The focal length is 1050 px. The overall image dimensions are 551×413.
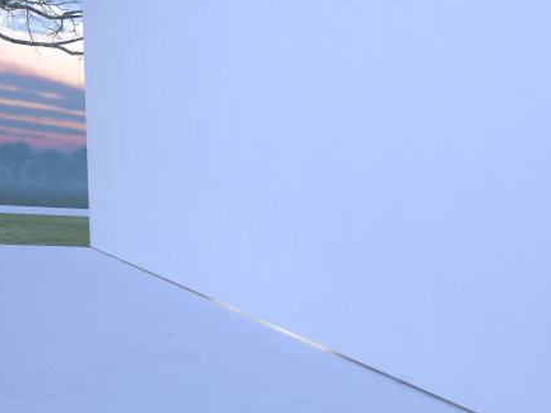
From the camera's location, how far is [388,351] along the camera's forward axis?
3.41 meters

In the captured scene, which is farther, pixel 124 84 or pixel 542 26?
pixel 124 84

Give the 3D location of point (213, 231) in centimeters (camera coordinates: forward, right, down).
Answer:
(549, -30, 14)

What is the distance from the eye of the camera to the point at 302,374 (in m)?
3.41

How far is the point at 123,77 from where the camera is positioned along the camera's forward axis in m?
7.68

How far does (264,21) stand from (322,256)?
1152 millimetres

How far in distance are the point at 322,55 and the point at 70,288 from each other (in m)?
2.32

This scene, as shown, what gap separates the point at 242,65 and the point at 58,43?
10.3m

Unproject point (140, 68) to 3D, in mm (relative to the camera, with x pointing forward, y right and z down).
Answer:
(7117, -800, -773)

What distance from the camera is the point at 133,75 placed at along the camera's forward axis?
7.35m

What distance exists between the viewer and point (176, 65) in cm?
621

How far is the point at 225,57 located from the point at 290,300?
140 cm

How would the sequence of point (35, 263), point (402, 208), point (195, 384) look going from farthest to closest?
1. point (35, 263)
2. point (402, 208)
3. point (195, 384)

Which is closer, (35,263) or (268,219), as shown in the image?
(268,219)

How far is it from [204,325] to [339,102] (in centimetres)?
116

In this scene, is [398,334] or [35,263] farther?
[35,263]

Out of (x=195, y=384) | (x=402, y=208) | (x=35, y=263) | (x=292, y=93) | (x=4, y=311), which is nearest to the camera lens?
(x=195, y=384)

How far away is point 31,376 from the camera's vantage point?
318 cm

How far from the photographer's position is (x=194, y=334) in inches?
167

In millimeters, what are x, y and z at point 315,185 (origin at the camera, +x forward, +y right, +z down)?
(4106, 151, -66)

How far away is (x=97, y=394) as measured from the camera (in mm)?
2945

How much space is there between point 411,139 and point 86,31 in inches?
241

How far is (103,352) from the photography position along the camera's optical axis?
3.69 meters
